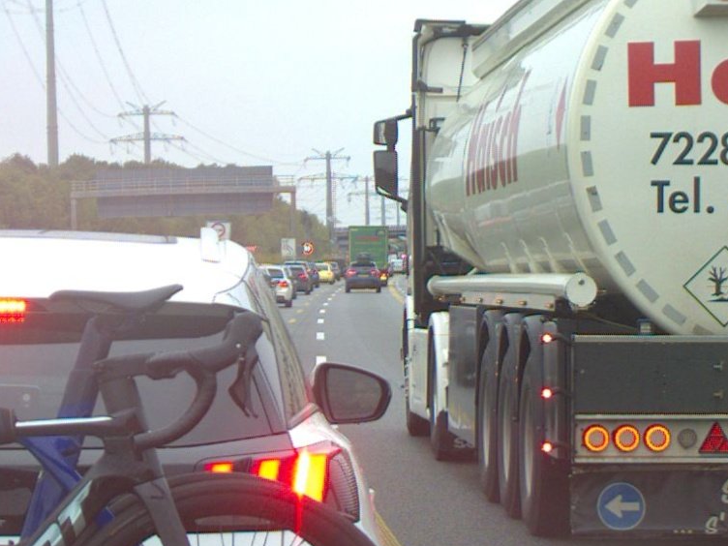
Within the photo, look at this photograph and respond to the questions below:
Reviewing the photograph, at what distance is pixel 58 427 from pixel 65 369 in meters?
0.35

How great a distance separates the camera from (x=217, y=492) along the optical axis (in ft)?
20.6

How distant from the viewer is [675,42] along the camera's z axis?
53.2ft

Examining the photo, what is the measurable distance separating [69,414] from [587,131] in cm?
1060

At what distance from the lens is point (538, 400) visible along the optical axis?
1958cm

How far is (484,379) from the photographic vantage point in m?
24.3

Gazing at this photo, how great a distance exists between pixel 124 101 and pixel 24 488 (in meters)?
0.80

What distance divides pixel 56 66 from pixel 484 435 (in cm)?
1869

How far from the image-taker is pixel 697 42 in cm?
1619

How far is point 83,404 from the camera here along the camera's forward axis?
5.89 metres

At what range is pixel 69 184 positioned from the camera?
5.65 metres

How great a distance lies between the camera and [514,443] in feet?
68.5

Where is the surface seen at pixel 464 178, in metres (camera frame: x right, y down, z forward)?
(0.79, -0.74, 26.38)

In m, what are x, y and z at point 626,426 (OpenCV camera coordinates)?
(1.26, 0.73, 16.04)

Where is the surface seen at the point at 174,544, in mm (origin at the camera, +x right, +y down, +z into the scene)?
(-329, 469, 5754)

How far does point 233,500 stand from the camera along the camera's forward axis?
6.34 metres

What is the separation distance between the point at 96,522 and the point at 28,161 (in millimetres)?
632

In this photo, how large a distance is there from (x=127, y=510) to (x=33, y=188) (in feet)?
1.98
